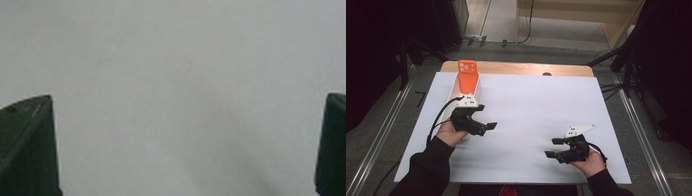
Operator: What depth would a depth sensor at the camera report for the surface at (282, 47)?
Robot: 17.1 centimetres
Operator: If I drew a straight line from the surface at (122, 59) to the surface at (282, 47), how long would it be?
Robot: 6.6 centimetres
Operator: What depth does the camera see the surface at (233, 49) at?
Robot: 17.7 centimetres
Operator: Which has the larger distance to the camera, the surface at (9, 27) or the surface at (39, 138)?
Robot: the surface at (9, 27)
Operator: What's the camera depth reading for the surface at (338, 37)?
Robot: 16.7 centimetres
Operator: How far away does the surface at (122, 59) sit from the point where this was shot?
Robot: 18.9 centimetres
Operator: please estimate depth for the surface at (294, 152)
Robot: 14.8 centimetres
